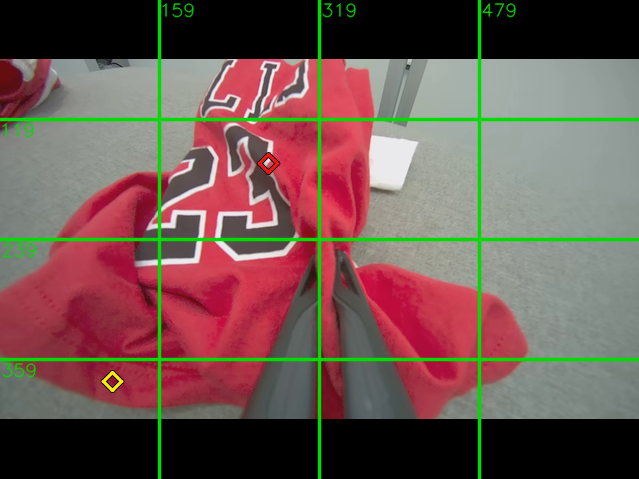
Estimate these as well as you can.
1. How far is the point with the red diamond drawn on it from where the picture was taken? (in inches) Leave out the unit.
4.8
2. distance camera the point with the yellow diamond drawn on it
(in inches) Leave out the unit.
3.5
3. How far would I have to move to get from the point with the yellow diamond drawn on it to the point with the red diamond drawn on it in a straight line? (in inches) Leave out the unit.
4.3
